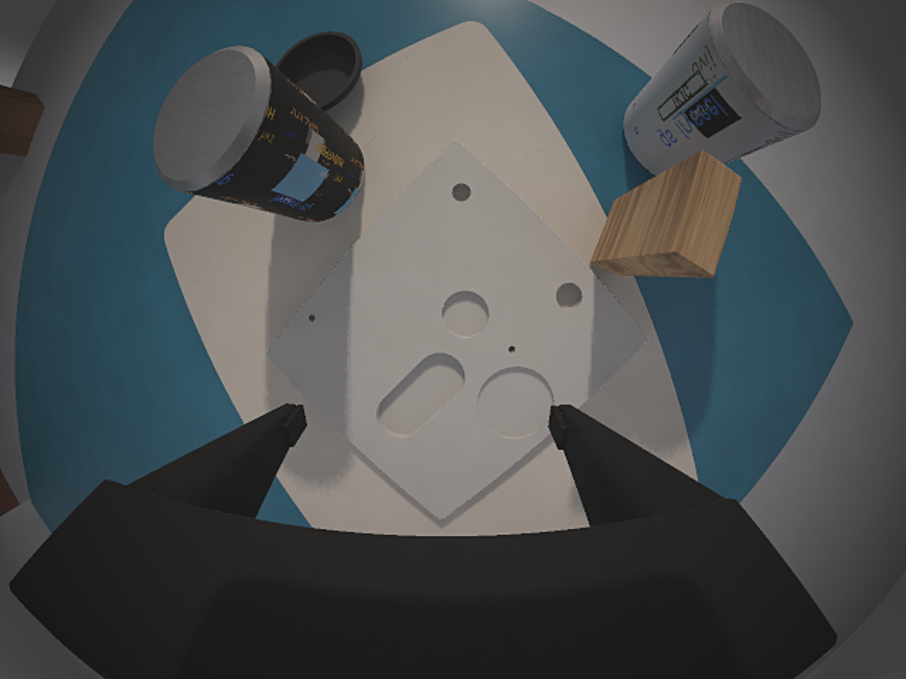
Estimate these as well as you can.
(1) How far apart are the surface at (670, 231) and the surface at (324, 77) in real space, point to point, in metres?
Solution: 0.243
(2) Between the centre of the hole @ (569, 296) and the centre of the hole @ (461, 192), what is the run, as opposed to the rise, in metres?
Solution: 0.089
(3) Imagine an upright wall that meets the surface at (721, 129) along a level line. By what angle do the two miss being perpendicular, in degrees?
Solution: 90
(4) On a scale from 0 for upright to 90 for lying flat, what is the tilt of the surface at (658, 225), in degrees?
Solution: 0
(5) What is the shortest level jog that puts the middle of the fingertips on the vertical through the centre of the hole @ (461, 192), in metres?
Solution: 0.100
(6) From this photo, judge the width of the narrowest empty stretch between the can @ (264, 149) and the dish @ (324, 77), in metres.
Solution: 0.009
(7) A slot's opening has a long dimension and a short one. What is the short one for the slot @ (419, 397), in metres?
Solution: 0.031
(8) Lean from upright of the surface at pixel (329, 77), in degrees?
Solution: 90
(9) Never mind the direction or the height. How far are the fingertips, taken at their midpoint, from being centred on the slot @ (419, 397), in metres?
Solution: 0.033
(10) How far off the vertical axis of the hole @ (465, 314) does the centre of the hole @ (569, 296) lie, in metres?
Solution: 0.063
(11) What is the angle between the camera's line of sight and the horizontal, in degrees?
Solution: 79
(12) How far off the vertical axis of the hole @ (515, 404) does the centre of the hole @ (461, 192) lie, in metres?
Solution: 0.133
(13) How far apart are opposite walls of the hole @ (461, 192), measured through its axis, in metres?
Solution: 0.011
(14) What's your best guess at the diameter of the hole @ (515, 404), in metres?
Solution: 0.048
